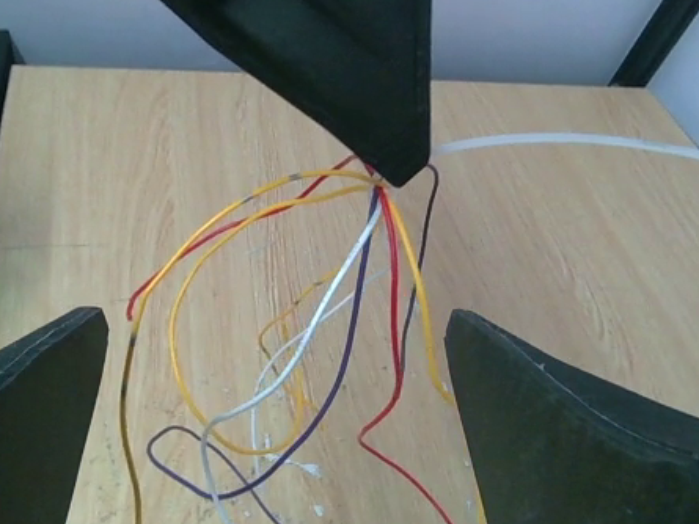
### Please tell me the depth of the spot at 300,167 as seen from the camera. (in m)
Estimated at 0.539 m.

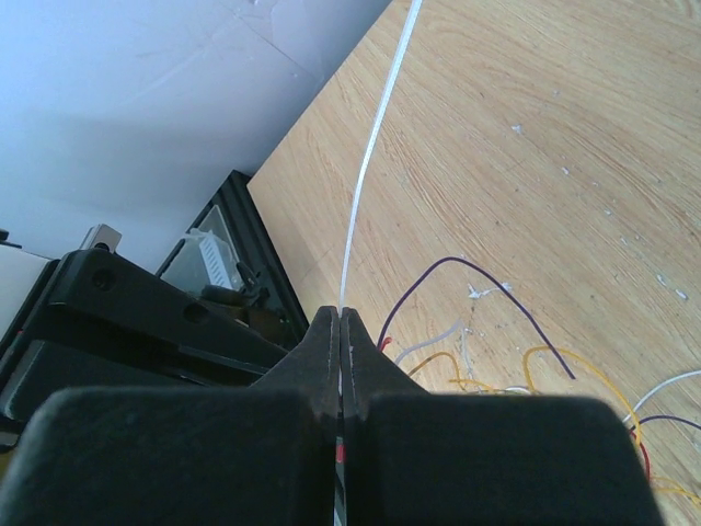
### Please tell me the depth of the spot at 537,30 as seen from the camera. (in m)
Estimated at 0.417 m.

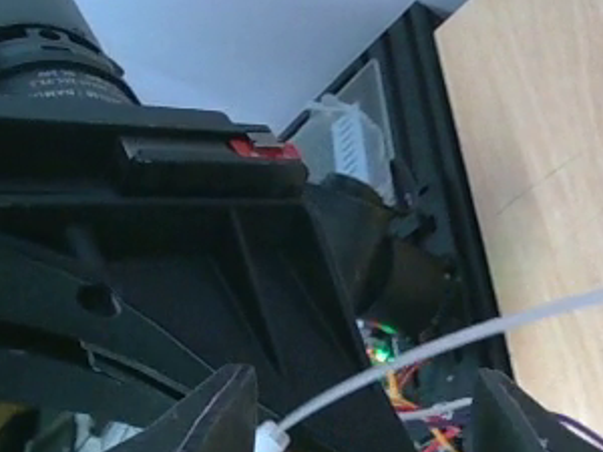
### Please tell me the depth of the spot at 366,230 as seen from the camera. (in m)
Estimated at 0.486 m.

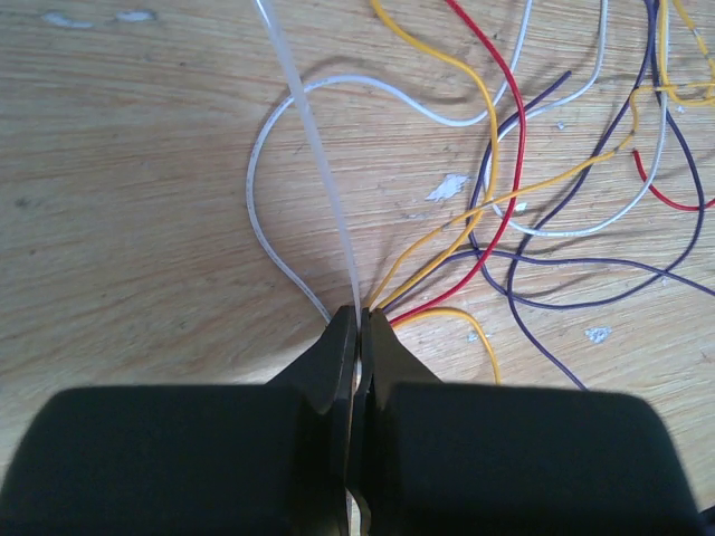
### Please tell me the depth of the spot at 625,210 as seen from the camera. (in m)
Estimated at 0.189 m.

